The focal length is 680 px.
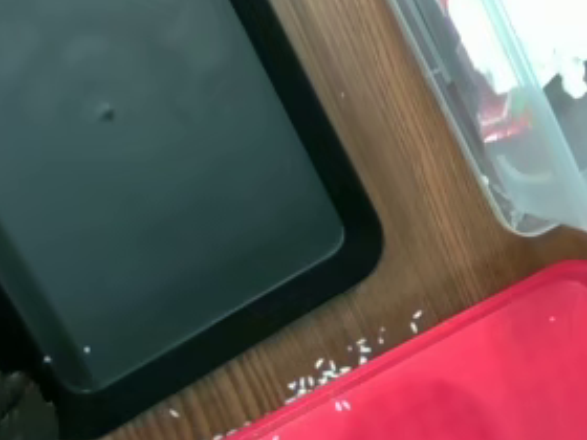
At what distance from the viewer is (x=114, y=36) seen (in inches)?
13.93

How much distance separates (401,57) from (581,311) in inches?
7.81

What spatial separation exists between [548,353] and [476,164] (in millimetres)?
129

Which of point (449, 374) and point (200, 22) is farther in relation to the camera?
point (449, 374)

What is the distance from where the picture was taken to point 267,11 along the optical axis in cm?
36.3

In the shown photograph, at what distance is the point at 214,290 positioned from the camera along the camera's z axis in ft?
1.231

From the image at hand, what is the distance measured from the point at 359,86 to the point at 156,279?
0.499 ft

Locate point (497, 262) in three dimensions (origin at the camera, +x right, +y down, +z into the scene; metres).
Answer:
(0.126, 0.027, 0.409)

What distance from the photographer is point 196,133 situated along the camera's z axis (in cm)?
36.6

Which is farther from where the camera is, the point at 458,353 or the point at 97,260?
the point at 458,353

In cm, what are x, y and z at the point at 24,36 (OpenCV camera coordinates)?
(-13.1, -9.1, 34.6)

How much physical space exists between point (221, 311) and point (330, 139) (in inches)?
4.32

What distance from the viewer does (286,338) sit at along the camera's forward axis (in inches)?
15.20

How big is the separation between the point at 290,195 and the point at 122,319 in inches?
4.22

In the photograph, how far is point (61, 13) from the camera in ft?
1.142

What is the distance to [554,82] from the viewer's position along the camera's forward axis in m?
0.389

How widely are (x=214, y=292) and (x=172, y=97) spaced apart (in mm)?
105

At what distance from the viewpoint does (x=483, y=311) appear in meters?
0.405

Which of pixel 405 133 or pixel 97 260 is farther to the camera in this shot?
pixel 405 133

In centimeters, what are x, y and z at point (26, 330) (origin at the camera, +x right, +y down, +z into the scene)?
(-13.0, 5.3, 35.8)

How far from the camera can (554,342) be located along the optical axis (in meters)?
0.418
